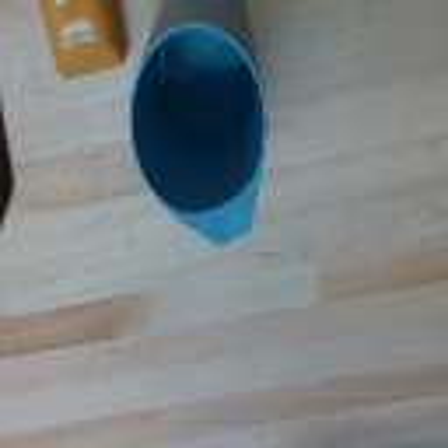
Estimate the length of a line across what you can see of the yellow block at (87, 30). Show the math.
Real size: about 4.8 cm
Edge pixels: (49, 41), (120, 22)
Size in pixels = sqrt((120 - 49)^2 + (41 - 22)^2) = 73 px
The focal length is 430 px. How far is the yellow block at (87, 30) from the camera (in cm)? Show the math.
Depth = focal length * real size / size in pixels = 430 * 4.8 / 73 = 28.3 cm
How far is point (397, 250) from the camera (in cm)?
38.4
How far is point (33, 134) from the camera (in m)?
0.345
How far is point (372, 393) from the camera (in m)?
0.445
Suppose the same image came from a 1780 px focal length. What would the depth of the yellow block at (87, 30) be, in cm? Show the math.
Depth = focal length * real size / size in pixels = 1780 * 4.8 / 73 = 117.0 cm
